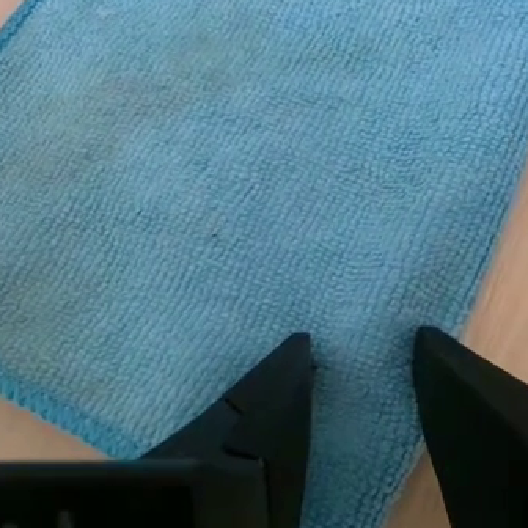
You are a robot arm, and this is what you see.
Operator: Sideways and up-down adjustment to point the claw at the cloth at (211,187), in cm?
Robot: 3.4 cm left and 3.3 cm up.
Operator: distance camera the cloth at (211,187)
Report lengths in cm.
Robot: Around 12.0 cm.
